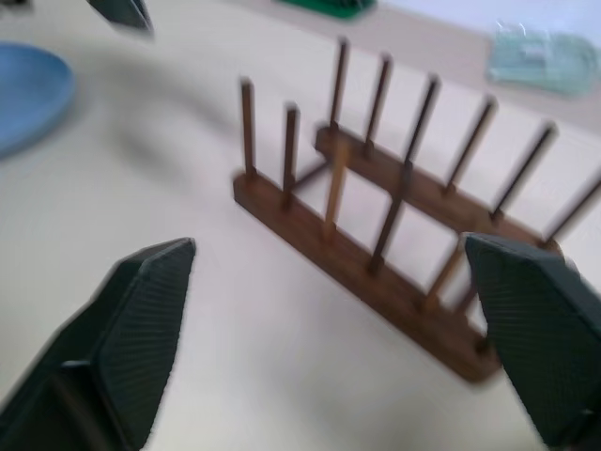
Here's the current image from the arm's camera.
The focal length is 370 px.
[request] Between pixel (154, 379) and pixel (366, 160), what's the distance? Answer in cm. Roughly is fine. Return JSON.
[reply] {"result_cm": 27}
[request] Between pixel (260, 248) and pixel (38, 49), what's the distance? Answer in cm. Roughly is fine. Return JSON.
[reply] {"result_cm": 31}
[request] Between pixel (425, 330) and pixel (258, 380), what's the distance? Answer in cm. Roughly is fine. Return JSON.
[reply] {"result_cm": 10}
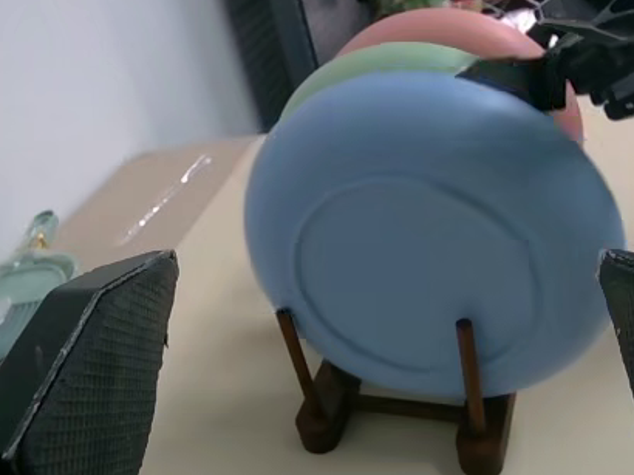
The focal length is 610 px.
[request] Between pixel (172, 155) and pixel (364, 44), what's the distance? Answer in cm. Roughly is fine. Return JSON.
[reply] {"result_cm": 52}
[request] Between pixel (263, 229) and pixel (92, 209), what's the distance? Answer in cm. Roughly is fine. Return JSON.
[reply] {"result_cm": 51}
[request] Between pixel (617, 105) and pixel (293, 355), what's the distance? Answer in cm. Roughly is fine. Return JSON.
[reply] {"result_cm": 20}
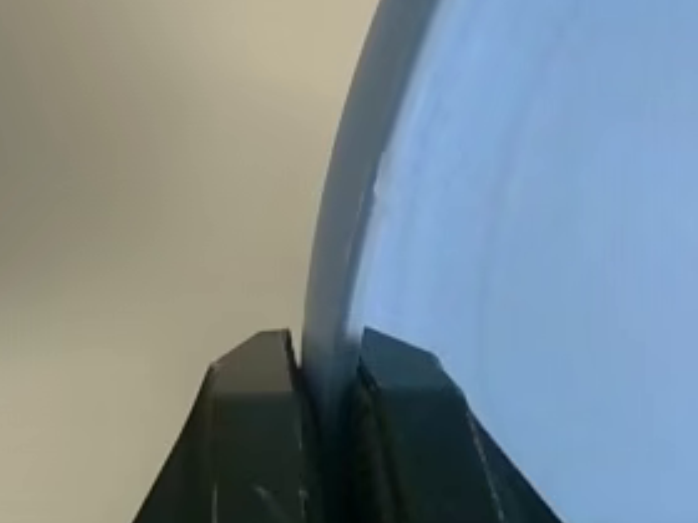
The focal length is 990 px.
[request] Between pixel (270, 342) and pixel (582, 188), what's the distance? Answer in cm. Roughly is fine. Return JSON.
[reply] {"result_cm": 5}
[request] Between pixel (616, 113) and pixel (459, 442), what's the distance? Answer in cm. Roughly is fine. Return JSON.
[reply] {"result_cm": 7}
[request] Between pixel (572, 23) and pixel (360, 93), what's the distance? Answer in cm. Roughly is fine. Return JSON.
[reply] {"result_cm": 4}
